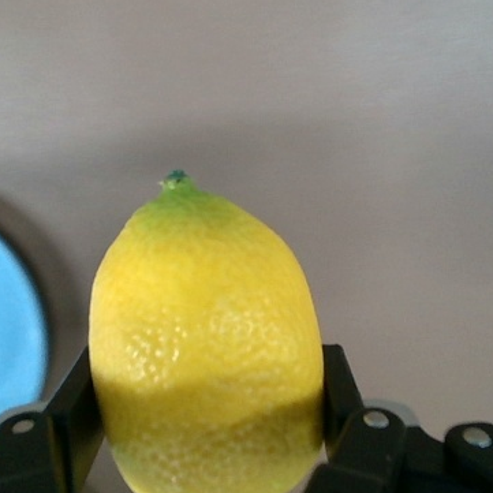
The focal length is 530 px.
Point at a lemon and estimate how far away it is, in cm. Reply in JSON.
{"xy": [205, 343], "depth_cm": 11.9}
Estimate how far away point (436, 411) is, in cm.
33.5
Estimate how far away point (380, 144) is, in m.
0.312
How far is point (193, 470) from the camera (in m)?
0.118
